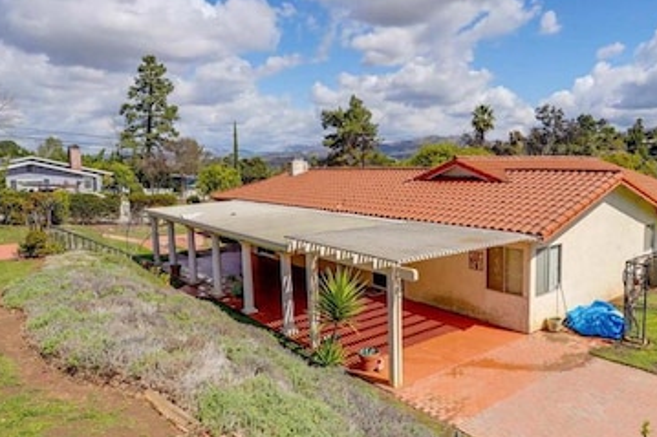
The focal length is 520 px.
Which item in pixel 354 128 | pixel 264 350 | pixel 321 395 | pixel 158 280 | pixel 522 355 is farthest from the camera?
pixel 354 128

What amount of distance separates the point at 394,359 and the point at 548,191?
25.7ft

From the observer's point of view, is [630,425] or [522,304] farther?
[522,304]

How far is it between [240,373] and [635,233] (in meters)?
14.5

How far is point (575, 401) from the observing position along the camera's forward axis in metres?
9.56

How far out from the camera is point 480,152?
4709 cm

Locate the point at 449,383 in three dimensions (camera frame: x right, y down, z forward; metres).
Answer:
(2.65, 3.58, 10.96)

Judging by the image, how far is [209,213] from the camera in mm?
21083

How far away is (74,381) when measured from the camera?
8.80m

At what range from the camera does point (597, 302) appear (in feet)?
44.4

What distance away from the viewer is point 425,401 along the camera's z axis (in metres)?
10.3

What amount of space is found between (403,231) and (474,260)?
2385 mm

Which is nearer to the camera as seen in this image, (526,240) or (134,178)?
(526,240)

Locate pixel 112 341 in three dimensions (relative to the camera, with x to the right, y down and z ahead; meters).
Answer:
(-3.45, 2.03, 9.46)

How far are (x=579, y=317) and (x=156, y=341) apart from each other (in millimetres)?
10408

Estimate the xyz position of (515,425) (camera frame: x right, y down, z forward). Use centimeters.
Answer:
(342, 379, 901)

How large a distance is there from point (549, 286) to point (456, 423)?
20.0 feet

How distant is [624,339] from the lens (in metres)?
12.4

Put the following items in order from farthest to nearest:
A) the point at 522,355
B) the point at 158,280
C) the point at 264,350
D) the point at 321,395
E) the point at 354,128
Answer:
the point at 354,128
the point at 158,280
the point at 522,355
the point at 264,350
the point at 321,395

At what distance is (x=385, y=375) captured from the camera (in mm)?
11464

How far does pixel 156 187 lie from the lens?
62.8 m

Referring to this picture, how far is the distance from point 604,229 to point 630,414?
25.4ft

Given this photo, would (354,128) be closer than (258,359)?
No
